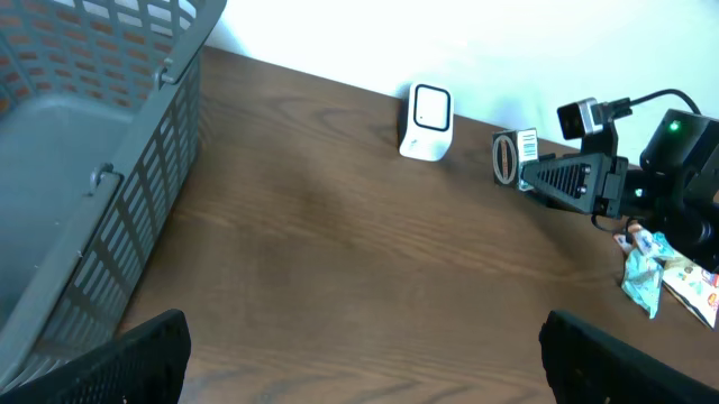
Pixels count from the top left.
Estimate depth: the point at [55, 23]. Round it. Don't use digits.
forty-two centimetres
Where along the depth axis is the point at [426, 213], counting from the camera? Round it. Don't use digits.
sixty-four centimetres
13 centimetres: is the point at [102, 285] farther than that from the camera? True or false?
true
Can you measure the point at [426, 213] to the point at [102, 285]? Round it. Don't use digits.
forty-seven centimetres
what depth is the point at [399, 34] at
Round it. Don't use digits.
sixty-three centimetres
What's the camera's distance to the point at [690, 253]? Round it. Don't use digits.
thirty-six centimetres
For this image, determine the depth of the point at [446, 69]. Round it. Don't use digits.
sixty-nine centimetres
